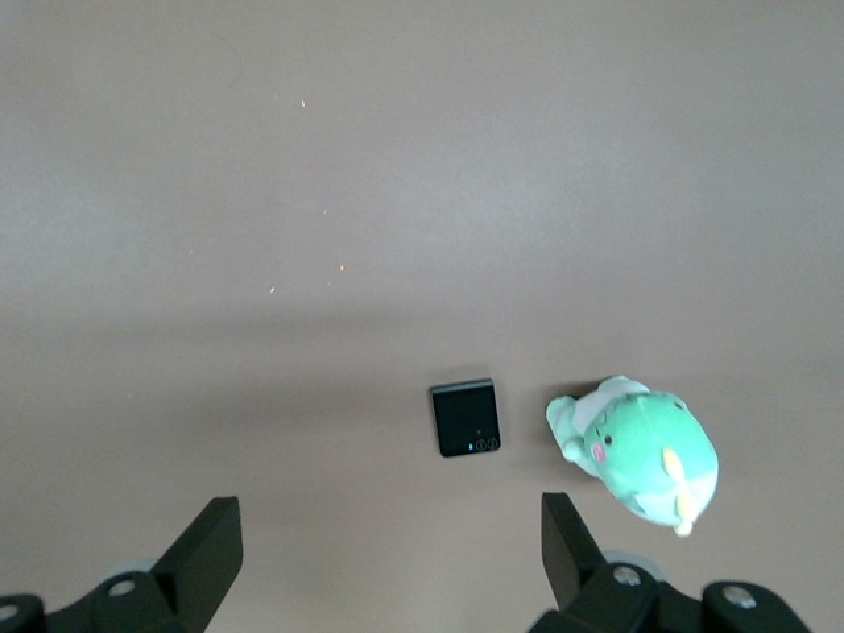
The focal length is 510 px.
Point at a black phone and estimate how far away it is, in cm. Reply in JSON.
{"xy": [464, 405], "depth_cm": 57.8}
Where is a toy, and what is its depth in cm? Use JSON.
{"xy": [634, 435], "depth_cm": 41.8}
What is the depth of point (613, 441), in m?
0.427
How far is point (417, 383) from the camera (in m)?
0.584
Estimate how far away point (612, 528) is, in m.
0.610
